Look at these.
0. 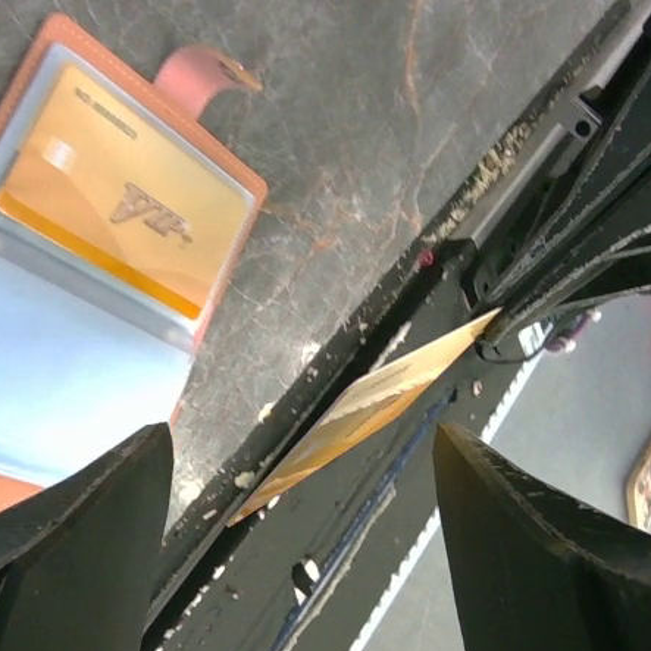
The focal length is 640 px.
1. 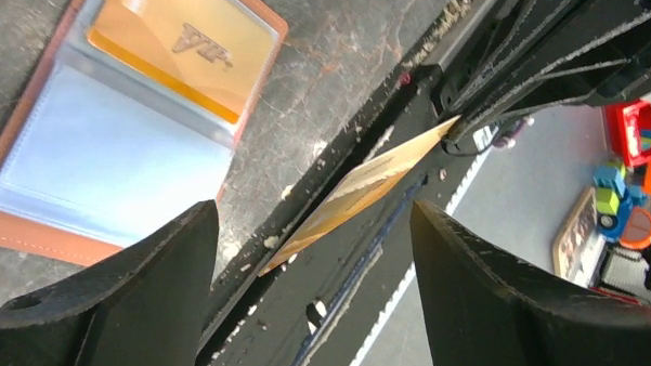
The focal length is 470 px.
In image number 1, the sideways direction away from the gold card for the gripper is right.
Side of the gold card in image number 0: left.
